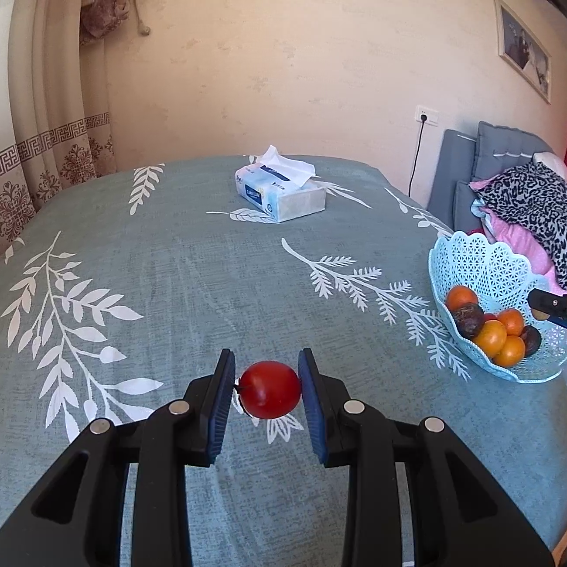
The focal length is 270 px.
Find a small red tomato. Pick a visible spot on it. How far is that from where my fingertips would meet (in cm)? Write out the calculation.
Where the fingertips would meet: pixel (265, 358), depth ≈ 13.1 cm
Small red tomato: pixel (268, 388), depth ≈ 10.6 cm
Ahead = object depth − fingertip depth = 10.6 − 13.1 = -2.5 cm
Right of the fingertips ≈ 0.1 cm
Down from the fingertips ≈ 0.7 cm
Distance = √(ahead² + right² + down²) = √((-2.5)² + 0.1² + 0.7²) = 2.6 cm
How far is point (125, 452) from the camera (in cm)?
6.1
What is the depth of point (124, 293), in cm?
26.3
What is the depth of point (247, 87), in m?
0.861
